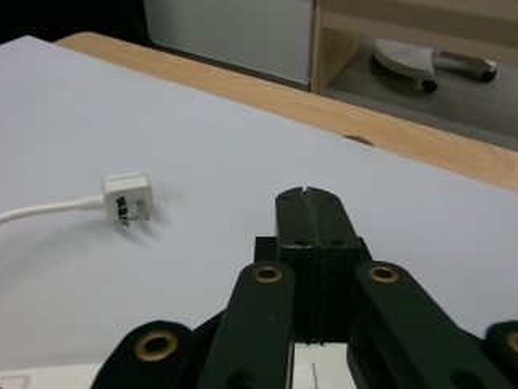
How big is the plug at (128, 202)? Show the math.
Physical size ≈ 3.5 cm
Edges: (124, 175), (131, 219)
Size in the image = √((131 - 124)² + (219 - 175)²) = 45 px
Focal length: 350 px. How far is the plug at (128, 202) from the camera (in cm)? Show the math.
Depth = focal length · physical size / size in the image = 350 · 3.5 / 45 = 27.2 cm
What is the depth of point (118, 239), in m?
0.270
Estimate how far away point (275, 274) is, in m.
0.073
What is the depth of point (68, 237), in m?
0.271
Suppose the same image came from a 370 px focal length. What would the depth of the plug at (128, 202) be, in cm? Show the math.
Depth = focal length · physical size / size in the image = 370 · 3.5 / 45 = 28.8 cm
